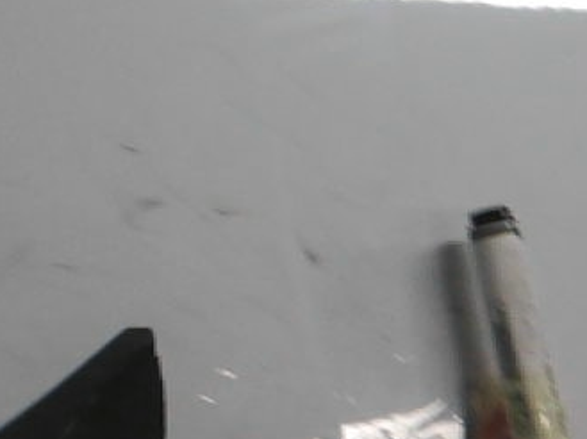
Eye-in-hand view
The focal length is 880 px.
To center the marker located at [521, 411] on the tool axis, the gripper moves thirty-six millimetres right and ninety-two millimetres down.
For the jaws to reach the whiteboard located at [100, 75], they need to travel eighty-seven millimetres left, zero millimetres up and one hundred fifty-three millimetres forward.
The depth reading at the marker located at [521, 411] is two hundred fifty-eight millimetres.
